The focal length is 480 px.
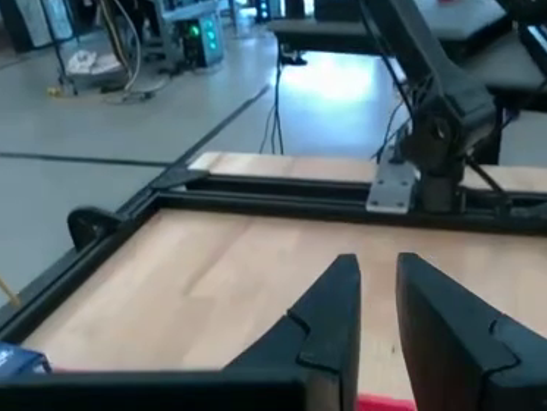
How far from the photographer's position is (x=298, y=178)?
0.645m

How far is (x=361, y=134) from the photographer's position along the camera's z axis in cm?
284.1

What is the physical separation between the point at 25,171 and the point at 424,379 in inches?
128.36

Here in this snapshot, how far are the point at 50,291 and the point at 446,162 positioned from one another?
0.430 metres

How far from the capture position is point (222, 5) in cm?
502.0

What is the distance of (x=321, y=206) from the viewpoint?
57.9 centimetres

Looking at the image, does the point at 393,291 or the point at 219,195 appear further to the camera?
the point at 219,195

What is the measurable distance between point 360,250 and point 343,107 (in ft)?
9.487

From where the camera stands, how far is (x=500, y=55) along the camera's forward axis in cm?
87.3

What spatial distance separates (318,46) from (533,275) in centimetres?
70.0

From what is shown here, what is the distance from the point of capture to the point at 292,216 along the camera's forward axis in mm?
593

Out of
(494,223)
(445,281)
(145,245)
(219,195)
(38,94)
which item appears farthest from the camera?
(38,94)

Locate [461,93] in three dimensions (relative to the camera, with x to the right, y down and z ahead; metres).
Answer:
(0.197, -0.118, 0.475)

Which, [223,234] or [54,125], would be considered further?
[54,125]

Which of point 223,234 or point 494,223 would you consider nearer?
point 494,223

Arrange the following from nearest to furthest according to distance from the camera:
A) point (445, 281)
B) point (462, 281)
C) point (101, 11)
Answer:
point (445, 281) → point (462, 281) → point (101, 11)

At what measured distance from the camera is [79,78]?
4.307 metres

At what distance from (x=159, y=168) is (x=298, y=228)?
233.7cm

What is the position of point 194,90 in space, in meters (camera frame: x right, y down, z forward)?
(-0.664, -0.984, 4.115)

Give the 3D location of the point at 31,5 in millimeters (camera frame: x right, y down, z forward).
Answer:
(-2321, -1938, 4769)

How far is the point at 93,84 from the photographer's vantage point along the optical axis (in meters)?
4.312

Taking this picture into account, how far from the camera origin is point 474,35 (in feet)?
2.904

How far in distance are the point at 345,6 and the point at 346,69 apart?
3.302 metres
